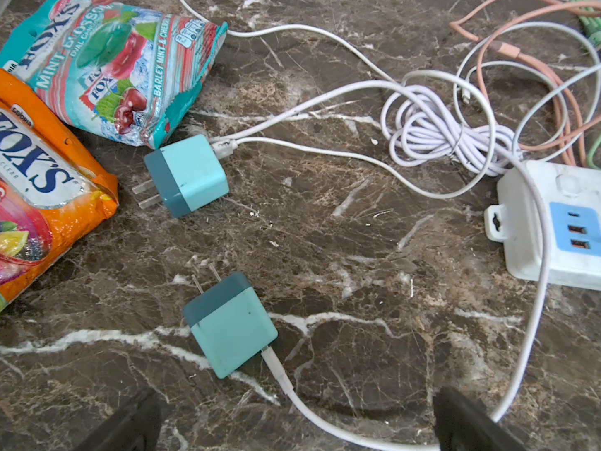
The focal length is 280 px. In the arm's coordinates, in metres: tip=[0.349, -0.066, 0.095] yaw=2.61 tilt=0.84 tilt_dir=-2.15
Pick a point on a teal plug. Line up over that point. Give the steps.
Teal plug: pixel (231, 327)
Spot straight below the gripper: (285, 388)
Gap right in the image ≈ -0.032 m
Gap up in the image ≈ 0.031 m
Image right, in the arm's axes = (cos(yaw), sin(yaw)) = (cos(2.61), sin(2.61)) = (-0.862, 0.507)
Image up, in the arm's axes = (-sin(yaw), cos(yaw)) = (-0.507, -0.862)
Move = gap right × image right + gap up × image up = -0.032 × (-0.862, 0.507) + 0.031 × (-0.507, -0.862) = (0.012, -0.043) m
Target = tip + move = (0.349, -0.066) + (0.012, -0.043) = (0.361, -0.109) m
Distance to move = √(0.012² + (-0.043)²) = 0.045 m
Lined up before the move (within 0.02 m)? 0.045 ≥ 0.02, so no
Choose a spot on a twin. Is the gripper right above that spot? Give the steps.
Twin: pixel (186, 174)
Spot straight below the gripper: (285, 388)
Gap right in the image ≈ -0.069 m
Gap up in the image ≈ 0.124 m
Image right, in the arm's axes = (cos(yaw), sin(yaw)) = (cos(2.61), sin(2.61)) = (-0.862, 0.507)
Image up, in the arm's axes = (-sin(yaw), cos(yaw)) = (-0.507, -0.862)
Move = gap right × image right + gap up × image up = -0.069 × (-0.862, 0.507) + 0.124 × (-0.507, -0.862) = (-0.003, -0.142) m
Target = tip + move = (0.349, -0.066) + (-0.003, -0.142) = (0.346, -0.208) m
Distance to move = √((-0.003)² + (-0.142)²) = 0.142 m
Lined up (within 0.02 m)? 0.142 ≥ 0.02, so no
